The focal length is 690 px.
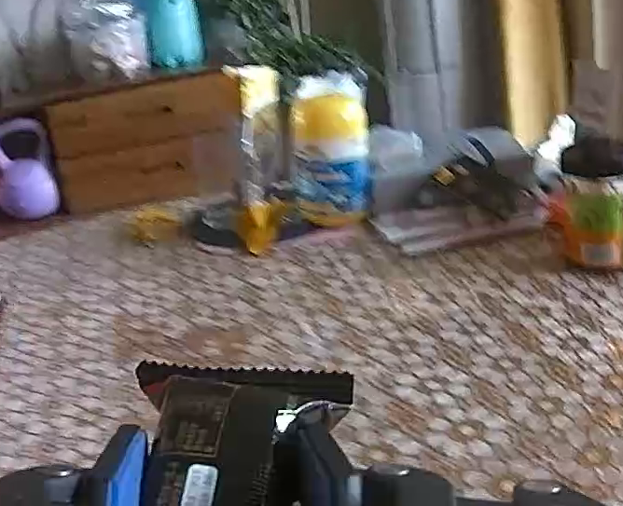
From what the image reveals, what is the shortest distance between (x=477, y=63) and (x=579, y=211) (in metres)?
1.289

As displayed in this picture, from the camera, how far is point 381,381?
382 millimetres

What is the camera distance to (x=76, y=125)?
5.225ft

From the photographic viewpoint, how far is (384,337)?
42.5 centimetres

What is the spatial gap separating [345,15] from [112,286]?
1.442m

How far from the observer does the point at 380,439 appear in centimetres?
33.7

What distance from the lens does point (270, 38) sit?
67.79 inches

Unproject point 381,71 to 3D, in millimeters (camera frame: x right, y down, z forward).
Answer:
(194, -483, 1816)

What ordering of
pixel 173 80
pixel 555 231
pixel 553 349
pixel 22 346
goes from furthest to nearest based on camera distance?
pixel 173 80 → pixel 555 231 → pixel 22 346 → pixel 553 349

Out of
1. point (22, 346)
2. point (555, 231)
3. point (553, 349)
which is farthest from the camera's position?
point (555, 231)

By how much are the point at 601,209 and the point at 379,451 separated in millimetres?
240

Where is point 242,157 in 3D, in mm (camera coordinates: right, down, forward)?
(-54, -75, 541)

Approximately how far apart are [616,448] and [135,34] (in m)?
1.563

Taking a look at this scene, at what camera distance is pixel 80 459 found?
0.339 meters

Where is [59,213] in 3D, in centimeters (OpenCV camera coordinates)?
(-63.8, -10.3, 169.3)

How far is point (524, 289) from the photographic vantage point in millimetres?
463

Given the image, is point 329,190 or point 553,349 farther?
point 329,190

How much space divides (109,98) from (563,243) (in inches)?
52.48

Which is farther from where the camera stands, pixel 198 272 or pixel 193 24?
pixel 193 24

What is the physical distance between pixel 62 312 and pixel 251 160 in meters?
0.187

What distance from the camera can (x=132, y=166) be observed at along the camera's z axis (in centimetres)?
165.8

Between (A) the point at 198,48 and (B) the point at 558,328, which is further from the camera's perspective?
(A) the point at 198,48

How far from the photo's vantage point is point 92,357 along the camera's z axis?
0.438 m
